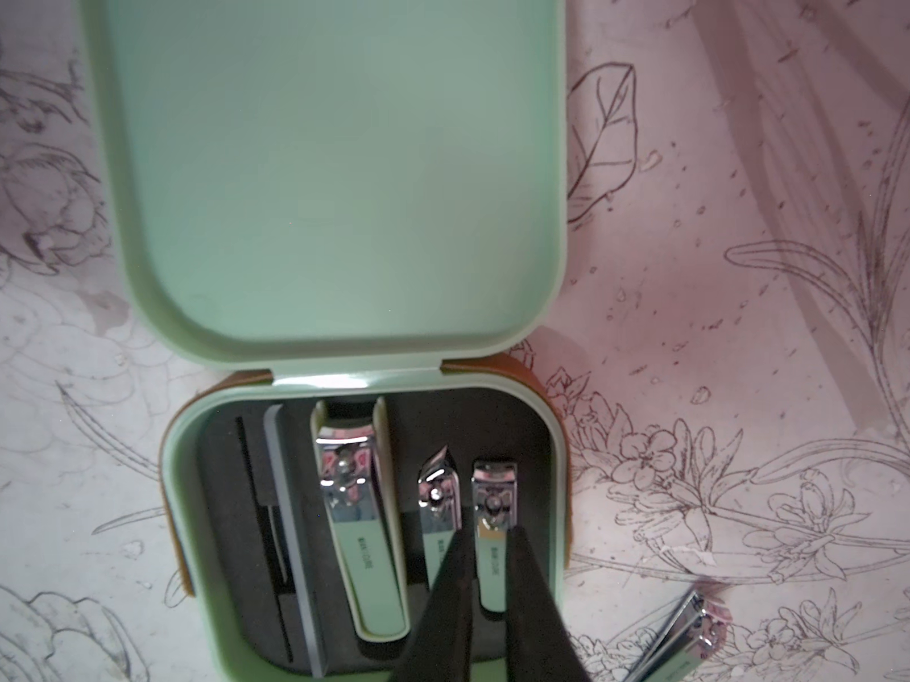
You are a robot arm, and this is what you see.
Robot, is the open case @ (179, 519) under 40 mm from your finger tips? No
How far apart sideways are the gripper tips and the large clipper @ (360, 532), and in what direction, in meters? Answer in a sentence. The side-to-side move that centers the gripper on the large clipper @ (360, 532) is 0.037 m to the left.
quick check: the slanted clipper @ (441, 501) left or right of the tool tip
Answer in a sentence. Relative to the end effector, the slanted clipper @ (441, 501) falls on the left.
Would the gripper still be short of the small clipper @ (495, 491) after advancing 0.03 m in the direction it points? No
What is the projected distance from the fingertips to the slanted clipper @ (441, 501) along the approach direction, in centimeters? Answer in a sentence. The slanted clipper @ (441, 501) lies ahead of the gripper tips, along the gripper axis, by 1.7 cm.
